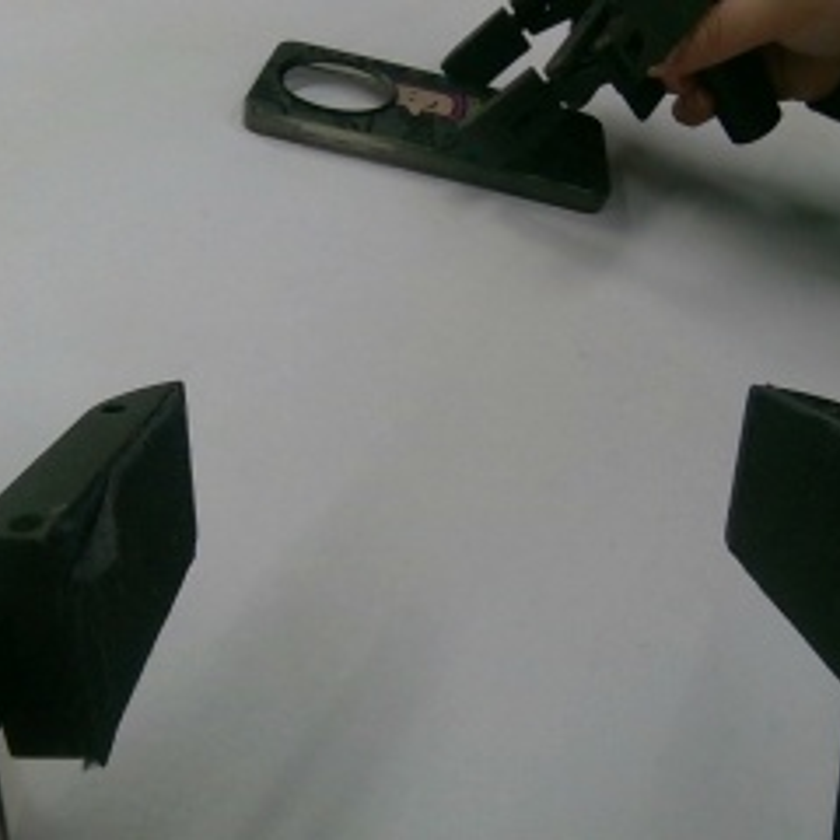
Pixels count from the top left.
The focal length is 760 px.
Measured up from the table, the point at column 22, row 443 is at zero inches.
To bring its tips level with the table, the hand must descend three inches.
